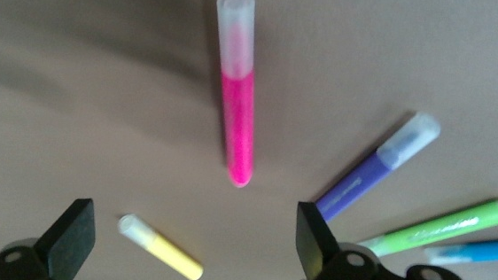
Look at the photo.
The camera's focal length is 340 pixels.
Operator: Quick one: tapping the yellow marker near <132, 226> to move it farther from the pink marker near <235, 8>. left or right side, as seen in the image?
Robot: Right.
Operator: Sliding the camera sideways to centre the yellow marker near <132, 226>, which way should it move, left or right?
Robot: Left.
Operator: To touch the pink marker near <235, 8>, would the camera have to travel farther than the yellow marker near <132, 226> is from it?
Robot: No.
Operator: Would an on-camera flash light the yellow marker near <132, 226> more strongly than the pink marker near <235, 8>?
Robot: No.
